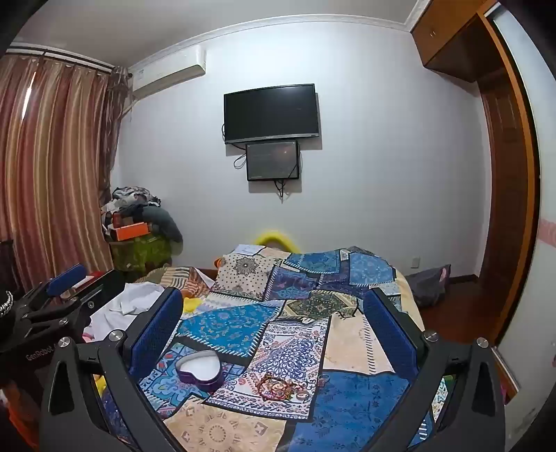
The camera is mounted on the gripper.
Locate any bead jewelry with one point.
(278,386)
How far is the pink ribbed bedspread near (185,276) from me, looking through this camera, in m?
Not in the image.
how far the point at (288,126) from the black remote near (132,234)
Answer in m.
Not found.
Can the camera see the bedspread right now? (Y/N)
Y.
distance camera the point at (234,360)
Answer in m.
0.414
